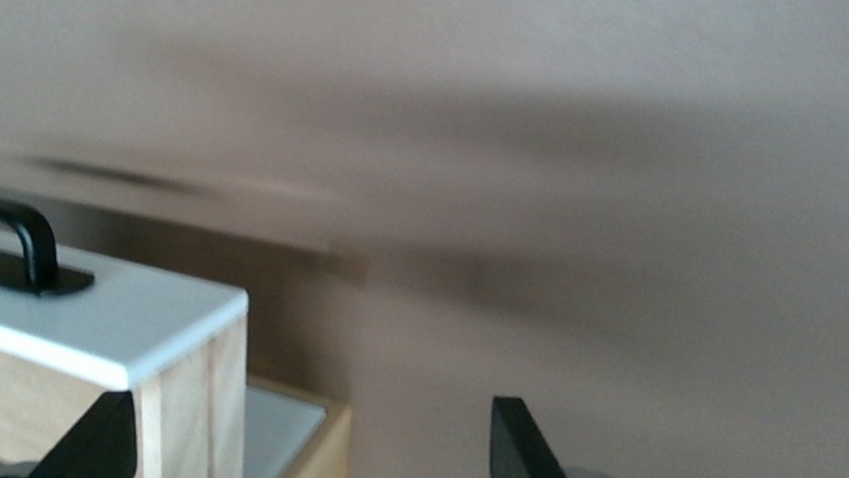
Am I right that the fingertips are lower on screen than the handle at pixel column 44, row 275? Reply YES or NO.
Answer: YES.
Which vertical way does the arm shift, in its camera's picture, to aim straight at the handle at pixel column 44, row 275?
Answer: That's a move up.
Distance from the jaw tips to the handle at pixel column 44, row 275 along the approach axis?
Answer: 3.9 in.
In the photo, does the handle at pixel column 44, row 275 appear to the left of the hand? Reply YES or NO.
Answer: YES
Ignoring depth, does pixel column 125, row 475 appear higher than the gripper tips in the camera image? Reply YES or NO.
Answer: NO.
